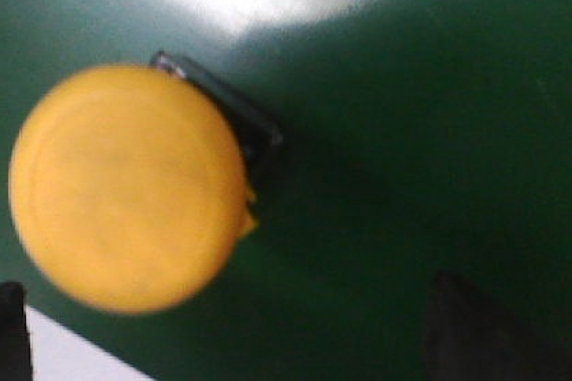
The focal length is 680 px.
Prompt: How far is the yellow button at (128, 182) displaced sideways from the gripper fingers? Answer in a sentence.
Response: The left/right displacement of the yellow button at (128, 182) relative to the tool tip is 1.8cm to the left.

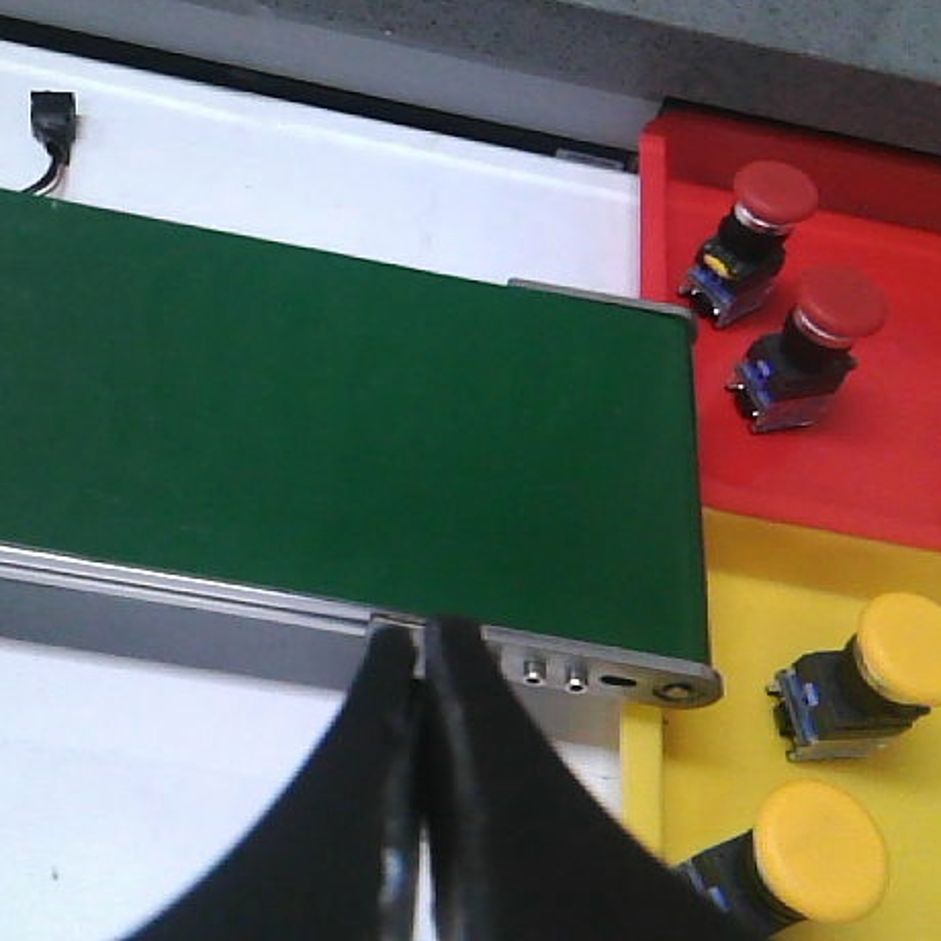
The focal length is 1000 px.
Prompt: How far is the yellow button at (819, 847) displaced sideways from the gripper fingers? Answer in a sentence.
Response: The left/right displacement of the yellow button at (819, 847) relative to the tool tip is 10.7cm to the right.

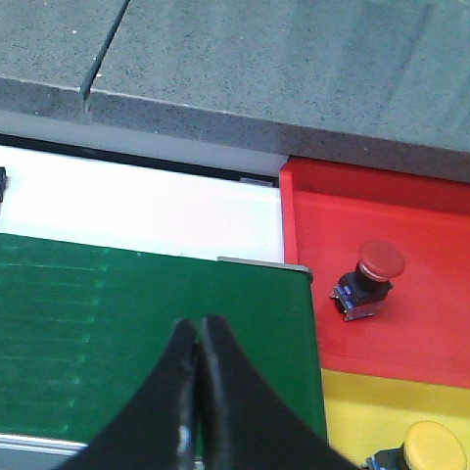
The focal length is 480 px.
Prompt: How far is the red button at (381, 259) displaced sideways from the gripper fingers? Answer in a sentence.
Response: The left/right displacement of the red button at (381, 259) relative to the tool tip is 14.7cm to the right.

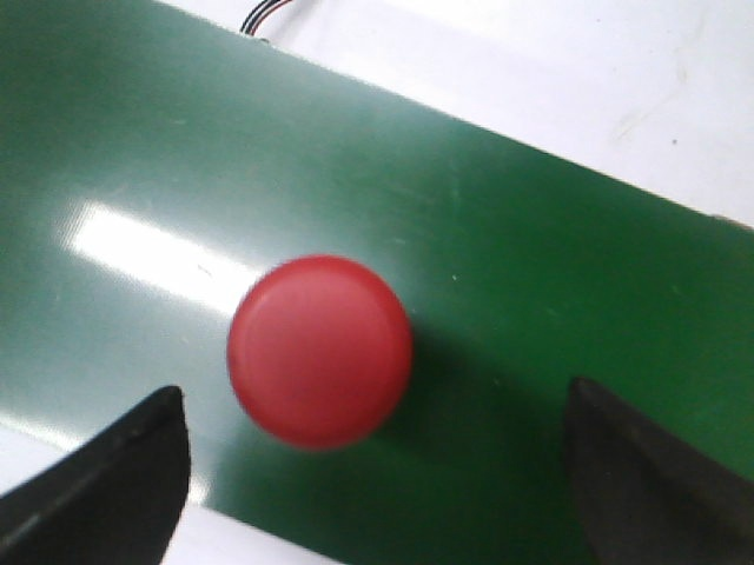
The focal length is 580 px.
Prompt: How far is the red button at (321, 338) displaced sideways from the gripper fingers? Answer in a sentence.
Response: The left/right displacement of the red button at (321, 338) relative to the tool tip is 1.4cm to the left.

